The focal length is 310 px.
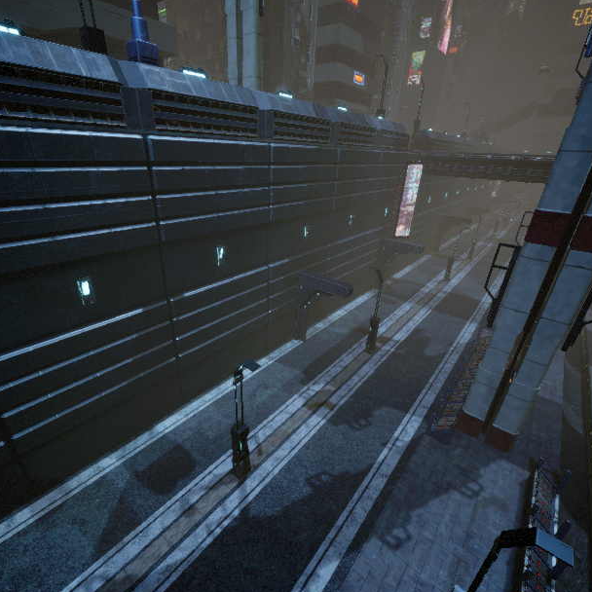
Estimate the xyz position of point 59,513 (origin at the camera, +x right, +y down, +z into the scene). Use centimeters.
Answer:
(-822, 758, 1058)

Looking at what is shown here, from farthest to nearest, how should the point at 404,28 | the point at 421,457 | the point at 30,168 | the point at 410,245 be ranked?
the point at 404,28 > the point at 410,245 > the point at 421,457 > the point at 30,168

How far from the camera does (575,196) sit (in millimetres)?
9948

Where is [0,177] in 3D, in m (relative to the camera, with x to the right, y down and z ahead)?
(-7.50, -2.99, 7.83)

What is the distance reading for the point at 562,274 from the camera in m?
10.7

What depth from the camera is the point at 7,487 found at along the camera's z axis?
10160 mm

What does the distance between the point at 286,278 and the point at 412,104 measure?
4940cm

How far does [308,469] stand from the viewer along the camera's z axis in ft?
41.3

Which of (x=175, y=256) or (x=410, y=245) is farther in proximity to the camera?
(x=410, y=245)

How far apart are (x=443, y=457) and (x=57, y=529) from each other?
14735 mm

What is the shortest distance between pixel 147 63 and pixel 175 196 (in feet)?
14.4

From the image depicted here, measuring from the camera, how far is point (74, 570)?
9.18 metres

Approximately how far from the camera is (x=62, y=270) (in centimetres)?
965

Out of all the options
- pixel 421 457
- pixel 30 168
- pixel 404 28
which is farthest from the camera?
pixel 404 28

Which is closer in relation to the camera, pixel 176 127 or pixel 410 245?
pixel 176 127

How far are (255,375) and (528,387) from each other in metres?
12.7

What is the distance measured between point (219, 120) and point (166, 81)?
2.25 meters

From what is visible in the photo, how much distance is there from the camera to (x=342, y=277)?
24261 mm

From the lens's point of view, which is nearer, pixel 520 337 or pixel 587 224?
pixel 587 224

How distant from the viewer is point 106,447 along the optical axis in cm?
1266

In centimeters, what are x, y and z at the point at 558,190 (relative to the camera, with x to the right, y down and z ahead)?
(838, -337, 1016)

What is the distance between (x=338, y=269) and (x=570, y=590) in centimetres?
1851

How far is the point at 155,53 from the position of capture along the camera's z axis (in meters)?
10.9
